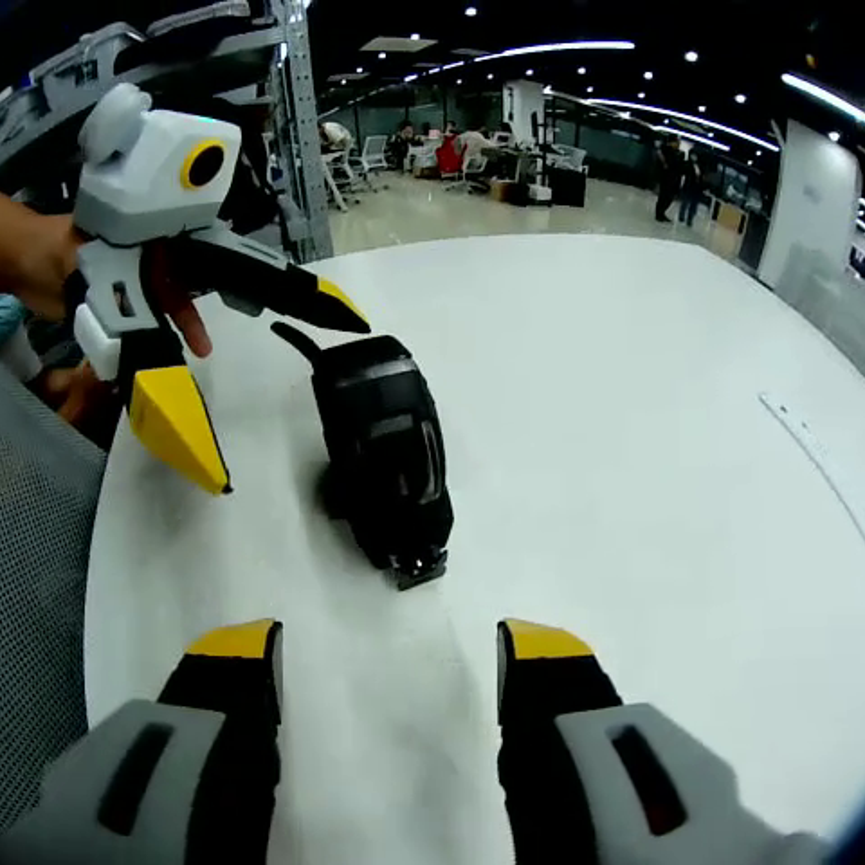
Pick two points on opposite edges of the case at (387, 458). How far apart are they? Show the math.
Actual size ≈ 11.1 cm
Edge pixels: (346, 345), (432, 578)
Size in pixels = √((432 - 346)² + (578 - 345)²) = 248 px
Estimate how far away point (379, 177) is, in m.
4.57
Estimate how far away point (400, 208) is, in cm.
335.0
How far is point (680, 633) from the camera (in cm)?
13.7
